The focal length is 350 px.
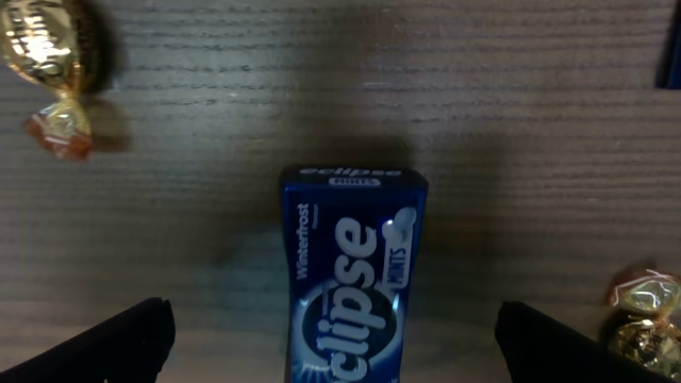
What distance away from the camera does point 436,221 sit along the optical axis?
12.1 cm

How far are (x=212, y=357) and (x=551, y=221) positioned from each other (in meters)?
0.14

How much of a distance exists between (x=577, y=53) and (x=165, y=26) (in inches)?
5.03

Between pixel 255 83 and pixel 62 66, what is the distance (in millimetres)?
52

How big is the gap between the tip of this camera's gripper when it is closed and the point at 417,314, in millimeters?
49

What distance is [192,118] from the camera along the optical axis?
113 mm

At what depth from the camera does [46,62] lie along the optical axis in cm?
9.4

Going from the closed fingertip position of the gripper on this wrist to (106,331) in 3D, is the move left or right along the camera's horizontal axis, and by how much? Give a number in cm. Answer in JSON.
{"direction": "left", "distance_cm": 4.9}

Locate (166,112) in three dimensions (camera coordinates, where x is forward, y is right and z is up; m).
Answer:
(0.112, -0.056, 0.027)

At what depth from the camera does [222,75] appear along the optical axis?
0.360ft

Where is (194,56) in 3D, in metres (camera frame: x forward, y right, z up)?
(0.108, -0.046, 0.044)

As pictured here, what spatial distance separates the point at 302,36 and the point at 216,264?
0.08 m

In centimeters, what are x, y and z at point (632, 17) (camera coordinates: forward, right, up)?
(10.4, 8.8, 5.4)

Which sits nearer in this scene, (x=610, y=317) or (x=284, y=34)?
(x=284, y=34)

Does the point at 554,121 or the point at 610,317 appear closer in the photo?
the point at 554,121

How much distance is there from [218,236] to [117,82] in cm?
5.9

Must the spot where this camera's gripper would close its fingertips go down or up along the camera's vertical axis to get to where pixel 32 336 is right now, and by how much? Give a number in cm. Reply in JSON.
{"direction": "down", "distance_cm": 2.7}

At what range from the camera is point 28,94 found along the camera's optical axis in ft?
0.36

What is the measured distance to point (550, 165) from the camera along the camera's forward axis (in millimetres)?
118

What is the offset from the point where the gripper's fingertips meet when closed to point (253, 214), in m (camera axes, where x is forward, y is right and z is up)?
(0.024, -0.031, 0.022)

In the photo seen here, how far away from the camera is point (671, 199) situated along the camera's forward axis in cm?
12.2

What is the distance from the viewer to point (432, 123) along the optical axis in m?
0.11

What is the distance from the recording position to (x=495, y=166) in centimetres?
11.6

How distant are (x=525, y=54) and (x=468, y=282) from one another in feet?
0.26
